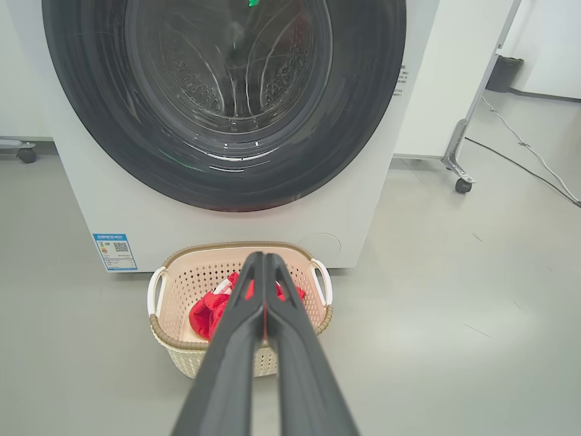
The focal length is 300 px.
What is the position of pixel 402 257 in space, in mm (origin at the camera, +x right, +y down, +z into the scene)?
(302, 109, 820)

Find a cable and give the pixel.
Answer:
[578,202]

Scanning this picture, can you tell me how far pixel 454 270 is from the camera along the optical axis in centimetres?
80.2

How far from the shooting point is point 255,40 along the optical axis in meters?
0.447

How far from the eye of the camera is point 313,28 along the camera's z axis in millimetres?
420

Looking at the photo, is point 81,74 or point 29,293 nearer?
point 81,74

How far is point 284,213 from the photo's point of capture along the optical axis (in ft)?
1.931

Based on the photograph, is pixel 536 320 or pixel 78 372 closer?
pixel 78 372

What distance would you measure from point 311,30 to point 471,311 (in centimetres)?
67.1

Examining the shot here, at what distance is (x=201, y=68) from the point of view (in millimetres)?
459

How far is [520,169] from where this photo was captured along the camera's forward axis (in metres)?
1.432

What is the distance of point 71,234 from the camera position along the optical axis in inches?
29.79

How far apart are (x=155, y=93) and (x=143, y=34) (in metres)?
0.083

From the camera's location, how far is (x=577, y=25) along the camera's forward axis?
2443 millimetres

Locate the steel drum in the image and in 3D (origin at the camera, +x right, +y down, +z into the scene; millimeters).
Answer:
(227, 72), at (-101, -235, 470)

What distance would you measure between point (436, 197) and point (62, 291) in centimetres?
117.8

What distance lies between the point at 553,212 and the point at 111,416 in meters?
1.459

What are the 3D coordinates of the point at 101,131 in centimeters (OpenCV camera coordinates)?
(-28.1, -12.9, 41.7)

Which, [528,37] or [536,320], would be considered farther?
[528,37]
